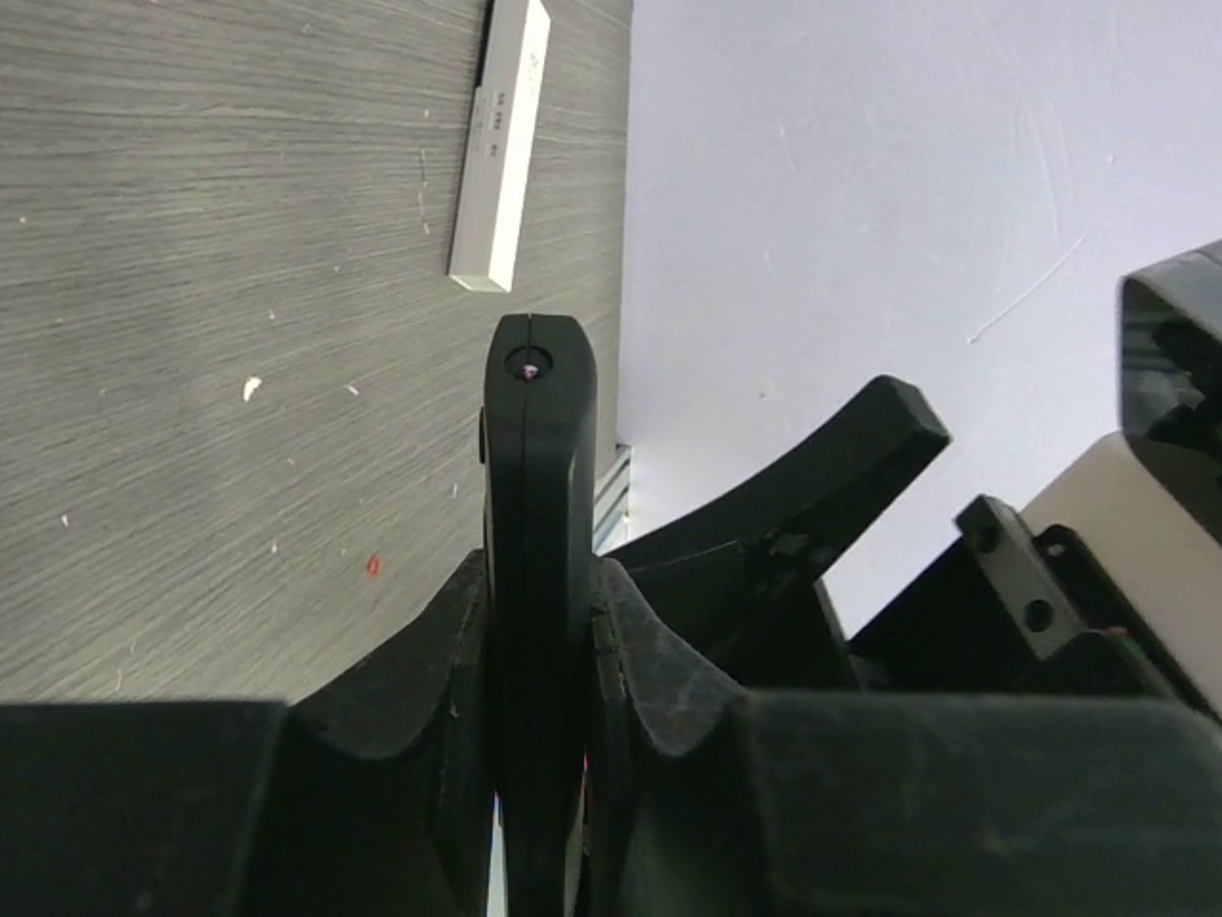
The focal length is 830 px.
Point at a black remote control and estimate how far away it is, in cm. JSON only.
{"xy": [539, 440], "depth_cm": 9.0}
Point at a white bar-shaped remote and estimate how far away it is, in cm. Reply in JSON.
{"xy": [501, 144], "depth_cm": 41.8}
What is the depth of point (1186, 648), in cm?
13.7
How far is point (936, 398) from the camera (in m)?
0.727
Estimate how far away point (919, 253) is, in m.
0.694
